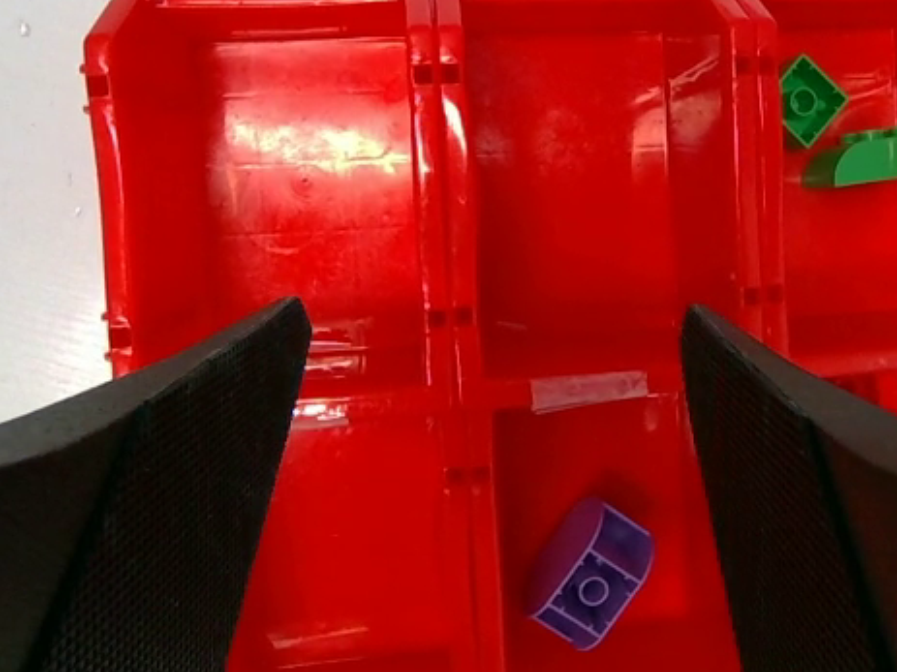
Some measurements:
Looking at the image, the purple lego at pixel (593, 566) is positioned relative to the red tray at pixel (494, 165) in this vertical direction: down.
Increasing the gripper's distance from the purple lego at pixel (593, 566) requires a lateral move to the left.
